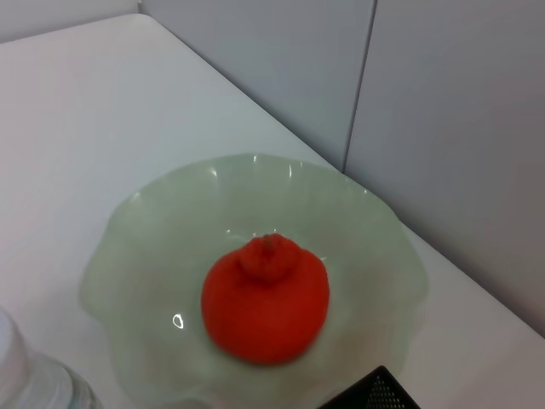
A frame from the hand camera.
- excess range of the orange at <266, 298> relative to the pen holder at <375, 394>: 89 mm
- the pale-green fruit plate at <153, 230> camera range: 374 mm
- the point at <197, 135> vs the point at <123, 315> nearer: The point at <123, 315>
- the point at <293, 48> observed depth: 481 mm
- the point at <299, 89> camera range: 500 mm
